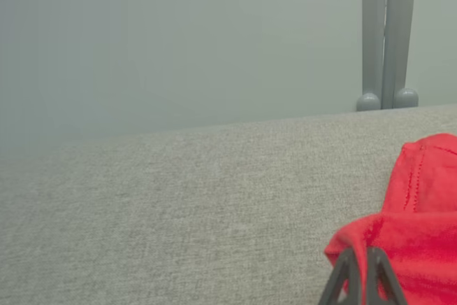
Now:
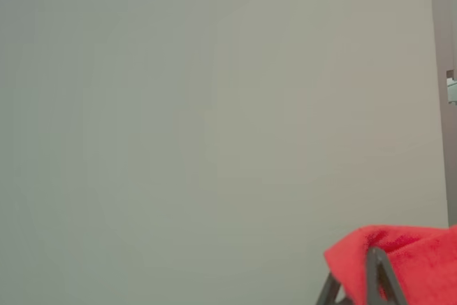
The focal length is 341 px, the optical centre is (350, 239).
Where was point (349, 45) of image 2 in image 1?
out of view
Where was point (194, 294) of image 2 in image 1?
[110, 106]
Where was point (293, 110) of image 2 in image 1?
out of view
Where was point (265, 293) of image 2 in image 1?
[182, 112]
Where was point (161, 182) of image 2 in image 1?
out of view
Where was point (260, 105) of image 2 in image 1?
out of view
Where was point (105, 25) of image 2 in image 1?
out of view
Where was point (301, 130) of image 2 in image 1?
out of view
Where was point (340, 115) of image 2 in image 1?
out of view
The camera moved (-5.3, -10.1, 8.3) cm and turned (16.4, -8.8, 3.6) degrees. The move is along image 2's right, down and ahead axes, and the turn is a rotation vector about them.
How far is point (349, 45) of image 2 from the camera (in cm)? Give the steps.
Match in image 1: out of view, so can't triangulate
Estimated depth: about 34.5 cm
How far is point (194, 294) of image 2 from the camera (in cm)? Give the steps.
Match in image 1: (110, 106)
Lens distortion: too large to triangulate
Estimated depth: about 48.4 cm
